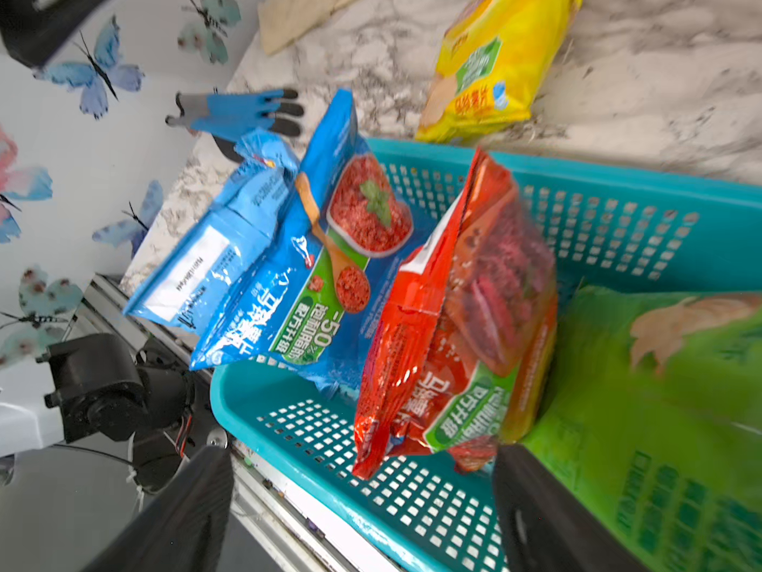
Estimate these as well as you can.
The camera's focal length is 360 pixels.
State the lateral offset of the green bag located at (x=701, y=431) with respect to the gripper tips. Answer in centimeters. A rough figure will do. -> From here, 14 centimeters right.
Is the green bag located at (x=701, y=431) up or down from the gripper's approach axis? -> You'd move down.
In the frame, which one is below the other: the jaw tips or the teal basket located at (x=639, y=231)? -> The jaw tips appear below the teal basket located at (x=639, y=231) in the frame.
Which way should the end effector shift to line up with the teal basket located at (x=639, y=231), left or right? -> I'd say right.
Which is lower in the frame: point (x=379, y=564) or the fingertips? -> In the frame, point (x=379, y=564) appears lower than the fingertips.
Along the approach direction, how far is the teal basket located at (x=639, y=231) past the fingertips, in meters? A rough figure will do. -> Around 0.17 meters to go.
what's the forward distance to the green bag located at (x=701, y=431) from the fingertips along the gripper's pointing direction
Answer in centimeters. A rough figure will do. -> It's 4 centimeters.
